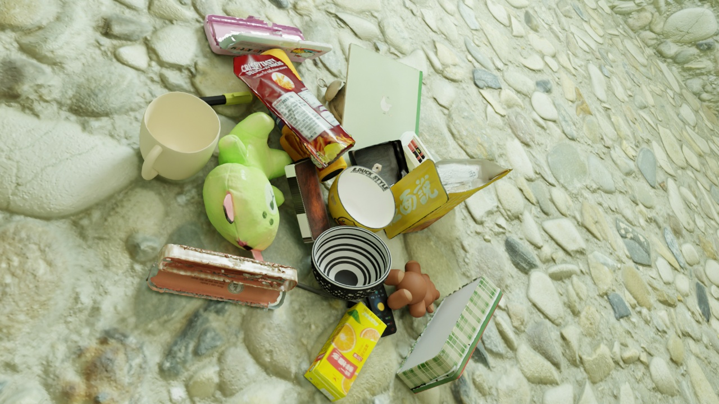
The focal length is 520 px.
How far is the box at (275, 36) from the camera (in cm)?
92.3
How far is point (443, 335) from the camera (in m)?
0.798
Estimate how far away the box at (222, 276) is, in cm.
67.3
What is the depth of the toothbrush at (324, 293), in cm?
77.8
